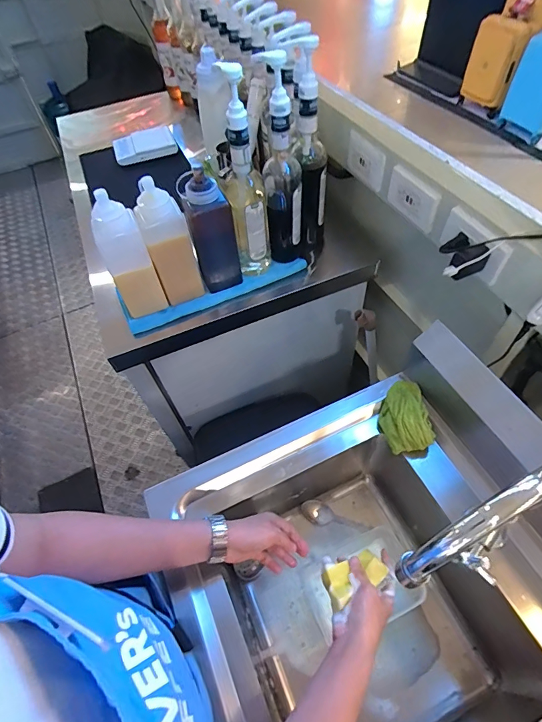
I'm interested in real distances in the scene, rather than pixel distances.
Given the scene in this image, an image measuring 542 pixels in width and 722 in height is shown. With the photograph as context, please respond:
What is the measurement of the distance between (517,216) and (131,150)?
3.457 ft

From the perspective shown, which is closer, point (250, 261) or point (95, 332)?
point (250, 261)

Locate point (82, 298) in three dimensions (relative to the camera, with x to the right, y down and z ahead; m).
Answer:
(-0.996, -0.330, 2.028)

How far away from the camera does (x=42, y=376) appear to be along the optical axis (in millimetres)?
1720

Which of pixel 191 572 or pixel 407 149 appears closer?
pixel 191 572

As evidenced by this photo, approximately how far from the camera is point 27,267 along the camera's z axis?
2.202m

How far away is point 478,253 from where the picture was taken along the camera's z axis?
56.1cm

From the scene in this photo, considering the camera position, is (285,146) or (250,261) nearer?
(285,146)

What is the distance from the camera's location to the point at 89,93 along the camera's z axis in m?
2.117

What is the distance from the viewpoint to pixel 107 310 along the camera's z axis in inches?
78.14

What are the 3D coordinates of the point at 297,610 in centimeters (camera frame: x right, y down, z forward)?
(4.4, 42.0, 64.7)

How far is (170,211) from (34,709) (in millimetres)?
653

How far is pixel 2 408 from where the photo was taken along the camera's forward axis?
1.653 m

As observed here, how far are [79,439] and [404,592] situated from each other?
137.8 centimetres

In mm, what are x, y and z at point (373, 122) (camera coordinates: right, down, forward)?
(246, -573, 921)

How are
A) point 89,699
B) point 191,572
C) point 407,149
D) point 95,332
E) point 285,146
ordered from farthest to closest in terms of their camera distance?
point 95,332
point 407,149
point 285,146
point 191,572
point 89,699

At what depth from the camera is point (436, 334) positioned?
0.587 m

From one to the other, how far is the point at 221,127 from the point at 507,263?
76.9cm

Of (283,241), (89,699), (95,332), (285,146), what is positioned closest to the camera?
(89,699)

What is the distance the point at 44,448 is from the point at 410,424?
1.486 meters

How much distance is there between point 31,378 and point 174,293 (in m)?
1.296

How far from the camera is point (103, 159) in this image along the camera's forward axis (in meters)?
1.215

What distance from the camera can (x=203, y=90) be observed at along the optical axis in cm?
95.0
